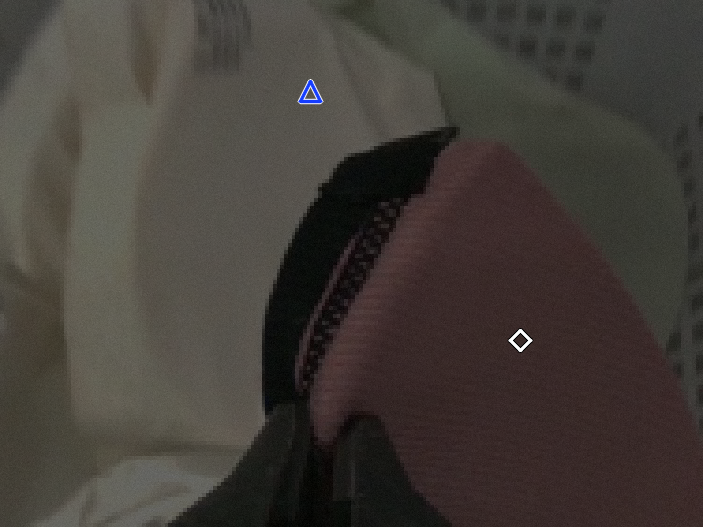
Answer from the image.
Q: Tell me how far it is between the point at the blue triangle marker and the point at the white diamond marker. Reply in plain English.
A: The distance from the point at the blue triangle marker to the point at the white diamond marker is 5.4 inches.
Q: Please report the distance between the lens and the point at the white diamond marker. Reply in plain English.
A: The estimated depth of the point at the white diamond marker from the camera is 6.1 inches.
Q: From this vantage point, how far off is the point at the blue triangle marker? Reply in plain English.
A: In this image, the depth of the point at the blue triangle marker is roughly 10.6 inches.
